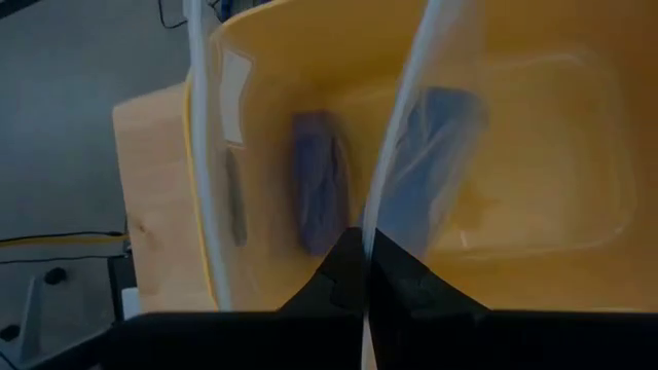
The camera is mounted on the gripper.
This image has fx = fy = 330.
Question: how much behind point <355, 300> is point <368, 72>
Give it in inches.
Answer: Roughly 8 inches.

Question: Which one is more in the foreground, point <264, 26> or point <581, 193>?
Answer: Point <264, 26> is in front.

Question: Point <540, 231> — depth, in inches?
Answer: Point <540, 231> sits about 10 inches away.

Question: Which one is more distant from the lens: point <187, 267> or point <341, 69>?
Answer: It's point <187, 267>.

